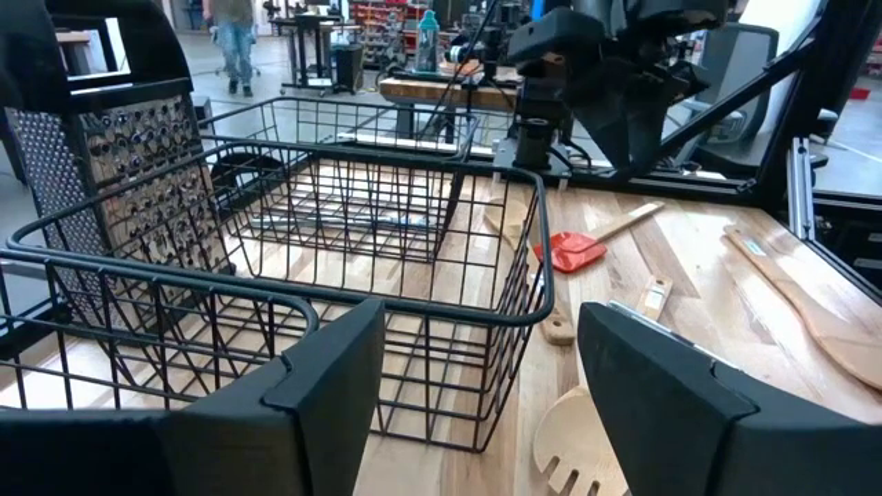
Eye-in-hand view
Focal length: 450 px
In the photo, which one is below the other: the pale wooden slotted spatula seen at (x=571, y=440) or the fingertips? the pale wooden slotted spatula seen at (x=571, y=440)
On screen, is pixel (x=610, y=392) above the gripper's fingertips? no
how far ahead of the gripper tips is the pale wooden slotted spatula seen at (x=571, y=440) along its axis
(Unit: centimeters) 14.1
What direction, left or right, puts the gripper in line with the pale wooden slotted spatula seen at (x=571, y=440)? right
